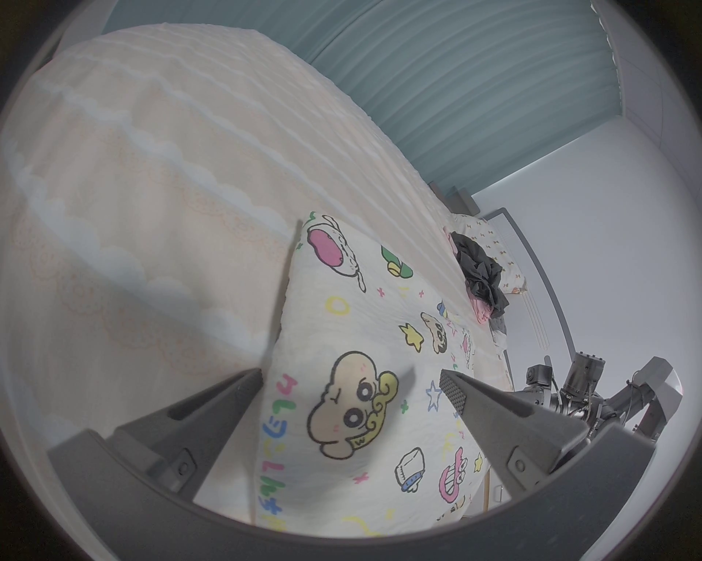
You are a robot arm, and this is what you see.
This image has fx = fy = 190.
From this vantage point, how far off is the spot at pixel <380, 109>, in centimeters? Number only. 93.3
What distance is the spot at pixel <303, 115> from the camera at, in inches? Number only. 9.4
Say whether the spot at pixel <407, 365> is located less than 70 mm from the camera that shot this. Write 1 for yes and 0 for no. 0
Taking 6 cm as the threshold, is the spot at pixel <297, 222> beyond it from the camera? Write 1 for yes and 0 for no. 1
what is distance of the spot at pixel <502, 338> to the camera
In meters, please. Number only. 0.777
